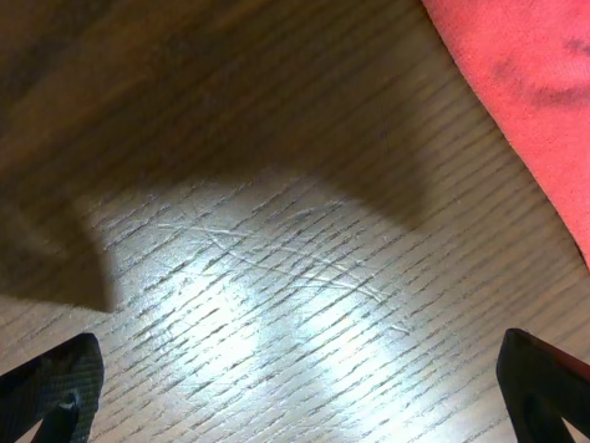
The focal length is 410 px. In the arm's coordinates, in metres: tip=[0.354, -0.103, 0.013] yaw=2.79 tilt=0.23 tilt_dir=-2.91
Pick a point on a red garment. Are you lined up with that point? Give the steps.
Red garment: at (535, 107)
Where the gripper would land: (280, 315)
Offset right in the picture ≈ 0.067 m
Offset up in the picture ≈ 0.058 m
Picture right, in the arm's axes = (cos(yaw), sin(yaw)) = (cos(2.79), sin(2.79)) = (-0.939, 0.344)
Picture up, in the arm's axes = (-sin(yaw), cos(yaw)) = (-0.344, -0.939)
Move = offset right * picture right + offset up * picture up = 0.067 * (-0.939, 0.344) + 0.058 * (-0.344, -0.939) = (-0.083, -0.031) m
New position = tip + move = (0.354, -0.103) + (-0.083, -0.031) = (0.271, -0.134) m
Distance to move = sqrt((-0.083)^2 + (-0.031)^2) = 0.089 m
Lined up (within 0.02 m)? 0.089 >= 0.02, so no
